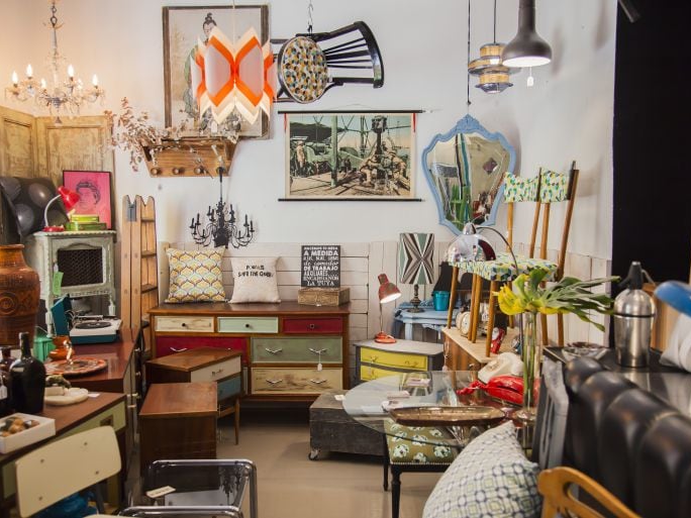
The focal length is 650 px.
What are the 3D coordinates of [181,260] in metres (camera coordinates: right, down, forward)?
(-1.47, 0.01, 5.80)

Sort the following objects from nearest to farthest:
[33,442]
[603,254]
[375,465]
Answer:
[33,442] → [603,254] → [375,465]

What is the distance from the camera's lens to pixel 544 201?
4153 mm

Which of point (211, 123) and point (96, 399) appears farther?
point (211, 123)

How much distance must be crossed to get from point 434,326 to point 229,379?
68.0 inches

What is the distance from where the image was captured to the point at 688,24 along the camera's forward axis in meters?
3.39

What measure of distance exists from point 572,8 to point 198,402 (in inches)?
134

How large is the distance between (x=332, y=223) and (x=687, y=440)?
467 cm

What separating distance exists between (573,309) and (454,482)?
40.7 inches

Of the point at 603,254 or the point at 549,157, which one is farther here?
the point at 549,157

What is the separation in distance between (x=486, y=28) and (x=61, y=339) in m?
4.30

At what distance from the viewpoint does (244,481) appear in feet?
10.2

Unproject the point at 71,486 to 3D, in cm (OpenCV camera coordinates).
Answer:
(-106, 88, 251)

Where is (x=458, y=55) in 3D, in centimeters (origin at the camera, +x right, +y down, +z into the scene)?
(100, -181, 579)

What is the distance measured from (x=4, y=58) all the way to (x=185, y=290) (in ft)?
8.01

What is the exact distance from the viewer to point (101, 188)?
5874 millimetres

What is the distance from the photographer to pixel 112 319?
4839mm

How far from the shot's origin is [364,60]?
5.35 meters

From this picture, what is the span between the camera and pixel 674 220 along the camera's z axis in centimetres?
349

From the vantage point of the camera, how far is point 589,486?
5.14 feet

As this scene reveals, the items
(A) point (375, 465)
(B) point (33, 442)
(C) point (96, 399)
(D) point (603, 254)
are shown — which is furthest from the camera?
(A) point (375, 465)

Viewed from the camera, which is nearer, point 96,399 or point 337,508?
point 96,399

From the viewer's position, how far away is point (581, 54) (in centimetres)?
406
